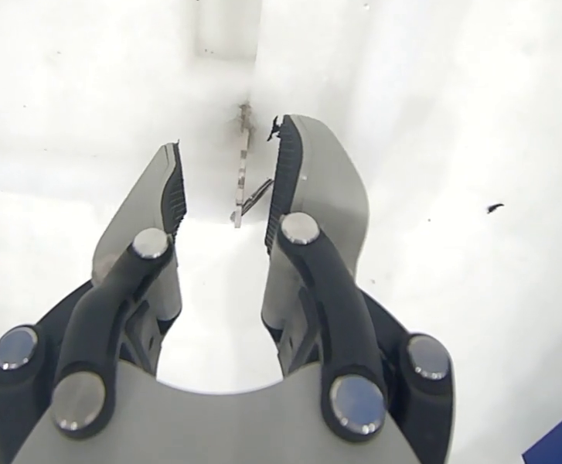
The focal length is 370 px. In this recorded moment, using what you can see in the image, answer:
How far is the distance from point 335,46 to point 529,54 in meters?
0.076

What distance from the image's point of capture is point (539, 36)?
13.5 centimetres

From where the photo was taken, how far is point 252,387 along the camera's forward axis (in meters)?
0.324

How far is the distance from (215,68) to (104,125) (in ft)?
0.211

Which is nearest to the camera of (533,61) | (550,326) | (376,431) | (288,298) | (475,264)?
(376,431)

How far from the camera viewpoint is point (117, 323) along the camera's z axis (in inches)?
2.75

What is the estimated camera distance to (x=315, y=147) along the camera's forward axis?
0.107 m

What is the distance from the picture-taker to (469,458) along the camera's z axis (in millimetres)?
394

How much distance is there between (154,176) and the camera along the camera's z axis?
0.107m

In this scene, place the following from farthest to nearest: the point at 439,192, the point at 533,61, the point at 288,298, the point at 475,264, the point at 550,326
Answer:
the point at 550,326
the point at 475,264
the point at 439,192
the point at 533,61
the point at 288,298

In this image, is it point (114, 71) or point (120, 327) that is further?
point (114, 71)

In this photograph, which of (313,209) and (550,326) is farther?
(550,326)

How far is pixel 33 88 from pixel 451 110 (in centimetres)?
19.1

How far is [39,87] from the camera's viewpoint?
15.2 cm

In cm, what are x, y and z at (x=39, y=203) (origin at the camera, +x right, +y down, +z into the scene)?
(-14.2, -1.4, 20.1)

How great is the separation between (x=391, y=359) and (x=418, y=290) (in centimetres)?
16.6

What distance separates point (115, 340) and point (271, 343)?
22.3 cm

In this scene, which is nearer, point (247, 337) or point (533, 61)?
point (533, 61)

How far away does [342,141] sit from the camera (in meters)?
0.169

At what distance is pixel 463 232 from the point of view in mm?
204

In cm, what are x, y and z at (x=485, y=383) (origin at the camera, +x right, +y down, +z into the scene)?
(14.5, 10.7, 30.2)

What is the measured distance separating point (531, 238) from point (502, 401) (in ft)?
0.561

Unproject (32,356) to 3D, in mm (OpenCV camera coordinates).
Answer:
(-45, 23, 67)
